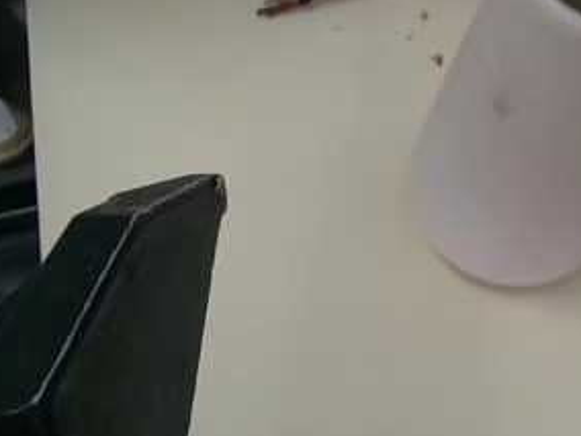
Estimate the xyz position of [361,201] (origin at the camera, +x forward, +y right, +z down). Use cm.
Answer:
(33.0, 2.9, -0.7)

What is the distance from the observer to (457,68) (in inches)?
10.20

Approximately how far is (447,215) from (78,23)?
0.614ft

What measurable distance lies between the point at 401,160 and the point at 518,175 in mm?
87

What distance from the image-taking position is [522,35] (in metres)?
0.216

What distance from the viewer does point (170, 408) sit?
88mm

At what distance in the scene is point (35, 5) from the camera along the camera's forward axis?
369mm

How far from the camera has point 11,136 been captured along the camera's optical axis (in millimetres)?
1097

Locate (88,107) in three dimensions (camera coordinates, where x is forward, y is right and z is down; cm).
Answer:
(34.6, -8.3, -4.7)

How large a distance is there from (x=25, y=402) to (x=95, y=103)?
11.72 inches

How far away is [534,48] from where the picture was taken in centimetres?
21.5

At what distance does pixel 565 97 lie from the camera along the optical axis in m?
0.221

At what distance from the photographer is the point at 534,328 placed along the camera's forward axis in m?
0.309

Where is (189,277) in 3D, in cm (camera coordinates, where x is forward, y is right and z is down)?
(9.5, -1.1, 0.6)

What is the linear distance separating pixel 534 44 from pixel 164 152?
17.2cm

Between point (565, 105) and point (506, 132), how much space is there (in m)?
0.025

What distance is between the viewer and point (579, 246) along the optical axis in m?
0.296
